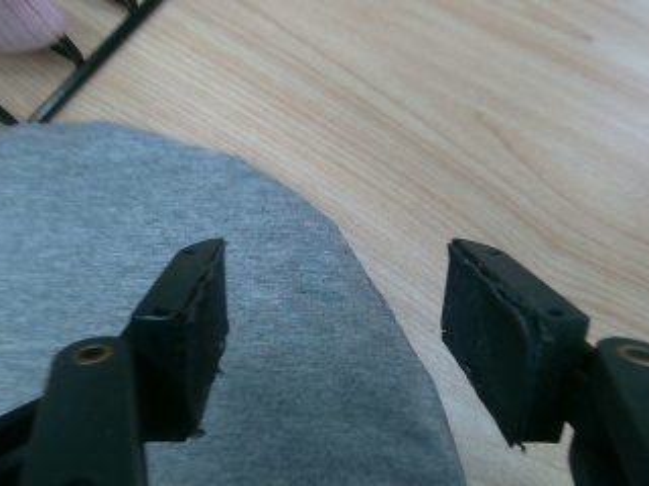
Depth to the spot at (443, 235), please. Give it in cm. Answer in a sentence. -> From the viewpoint of this photo, the spot at (443, 235) is 15.2 centimeters away.
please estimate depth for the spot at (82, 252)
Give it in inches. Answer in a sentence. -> In this image, the depth of the spot at (82, 252) is roughly 5.3 inches.
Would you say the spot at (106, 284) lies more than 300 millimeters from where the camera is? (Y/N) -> N
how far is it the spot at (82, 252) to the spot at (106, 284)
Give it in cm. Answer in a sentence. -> The real-world distance between the spot at (82, 252) and the spot at (106, 284) is approximately 1.4 centimeters.
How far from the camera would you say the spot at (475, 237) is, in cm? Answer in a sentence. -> The spot at (475, 237) appears at a camera distance of 15.3 centimeters.
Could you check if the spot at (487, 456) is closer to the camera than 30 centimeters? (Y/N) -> Y
